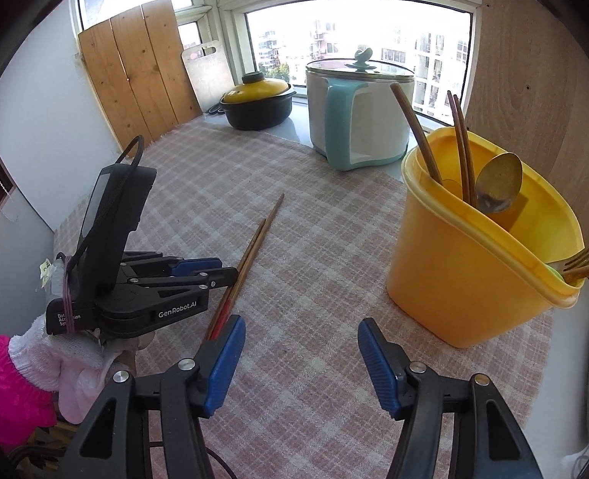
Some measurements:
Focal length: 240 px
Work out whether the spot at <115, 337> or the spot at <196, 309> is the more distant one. The spot at <196, 309> is deeper.
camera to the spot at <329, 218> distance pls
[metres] Roughly 0.282 m from the viewpoint.
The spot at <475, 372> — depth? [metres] About 0.145 m from the camera.
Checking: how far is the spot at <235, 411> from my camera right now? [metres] Looks like 0.159 m.
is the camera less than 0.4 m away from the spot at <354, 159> yes
